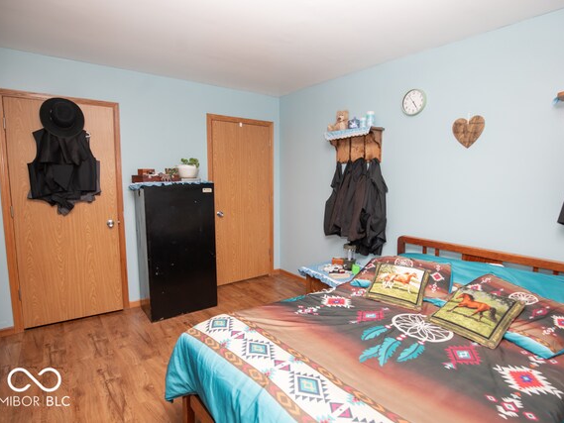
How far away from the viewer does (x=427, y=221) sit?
274 centimetres

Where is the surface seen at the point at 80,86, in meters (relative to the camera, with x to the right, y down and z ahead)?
(-1.87, -1.17, 3.09)

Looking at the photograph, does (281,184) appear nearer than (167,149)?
No

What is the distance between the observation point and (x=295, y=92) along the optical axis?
4082 mm

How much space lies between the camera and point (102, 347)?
2.72m

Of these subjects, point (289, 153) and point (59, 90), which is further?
point (289, 153)

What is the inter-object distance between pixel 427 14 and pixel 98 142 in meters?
3.02

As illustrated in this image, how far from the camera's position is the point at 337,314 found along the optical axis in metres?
1.97

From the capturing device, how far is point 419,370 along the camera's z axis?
1.38 m

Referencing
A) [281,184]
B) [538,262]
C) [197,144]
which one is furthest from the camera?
[281,184]

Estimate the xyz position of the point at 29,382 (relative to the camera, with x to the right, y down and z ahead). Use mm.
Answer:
(-1716, 1168, 2264)

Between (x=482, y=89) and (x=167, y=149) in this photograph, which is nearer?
(x=482, y=89)

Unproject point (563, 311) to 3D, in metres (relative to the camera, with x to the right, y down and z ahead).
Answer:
(1.52, 0.54, 1.66)

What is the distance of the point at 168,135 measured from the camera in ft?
11.7

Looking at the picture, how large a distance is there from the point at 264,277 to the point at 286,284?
0.42 meters

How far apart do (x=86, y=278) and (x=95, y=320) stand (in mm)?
418

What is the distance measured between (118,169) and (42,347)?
167 centimetres

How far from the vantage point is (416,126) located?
2.76 m

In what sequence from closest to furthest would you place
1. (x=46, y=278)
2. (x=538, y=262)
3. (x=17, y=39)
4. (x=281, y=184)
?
(x=538, y=262)
(x=17, y=39)
(x=46, y=278)
(x=281, y=184)

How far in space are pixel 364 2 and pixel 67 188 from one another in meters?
2.88

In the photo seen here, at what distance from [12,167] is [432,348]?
11.4 feet

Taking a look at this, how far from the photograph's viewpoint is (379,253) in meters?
3.15

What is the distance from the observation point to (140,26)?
2.33m
